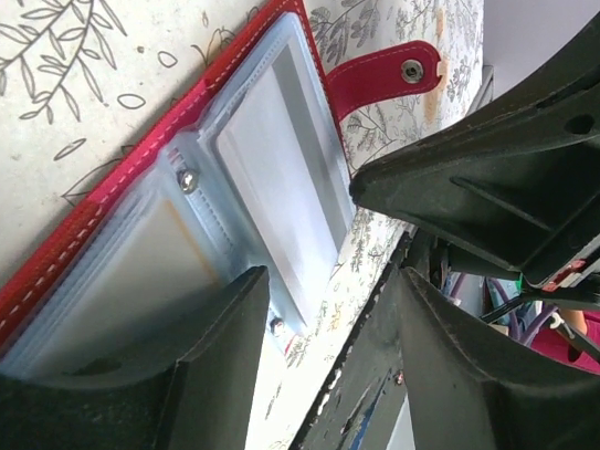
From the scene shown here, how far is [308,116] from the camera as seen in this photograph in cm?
15.8

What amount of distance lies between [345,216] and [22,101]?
131 mm

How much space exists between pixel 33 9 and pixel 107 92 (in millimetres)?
20

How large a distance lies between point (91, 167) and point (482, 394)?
0.087 metres

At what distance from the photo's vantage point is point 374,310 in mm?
273

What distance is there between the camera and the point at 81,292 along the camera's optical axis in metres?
0.100

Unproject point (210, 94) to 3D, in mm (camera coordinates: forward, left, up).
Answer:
(128, 23, 35)

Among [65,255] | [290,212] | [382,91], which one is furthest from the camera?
[382,91]

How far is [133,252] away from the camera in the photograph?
110 mm

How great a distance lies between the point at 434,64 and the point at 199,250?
11.2 centimetres

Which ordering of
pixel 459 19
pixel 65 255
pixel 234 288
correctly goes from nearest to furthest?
pixel 65 255 < pixel 234 288 < pixel 459 19

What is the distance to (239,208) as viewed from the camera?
0.436 feet

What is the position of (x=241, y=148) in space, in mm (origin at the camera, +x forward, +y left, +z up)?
(123, 15, 20)

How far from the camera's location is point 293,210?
6.12 inches

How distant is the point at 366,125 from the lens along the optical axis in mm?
236

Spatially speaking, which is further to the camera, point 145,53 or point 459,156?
point 459,156

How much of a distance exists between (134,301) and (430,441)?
0.072 m

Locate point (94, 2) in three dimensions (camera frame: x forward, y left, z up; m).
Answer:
(0.099, 0.042, 0.045)

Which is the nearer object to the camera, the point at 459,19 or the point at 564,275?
the point at 564,275

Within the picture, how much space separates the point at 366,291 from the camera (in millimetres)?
261

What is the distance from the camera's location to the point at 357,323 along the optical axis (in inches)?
10.05

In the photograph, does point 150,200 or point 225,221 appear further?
point 225,221

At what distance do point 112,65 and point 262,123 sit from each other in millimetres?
41
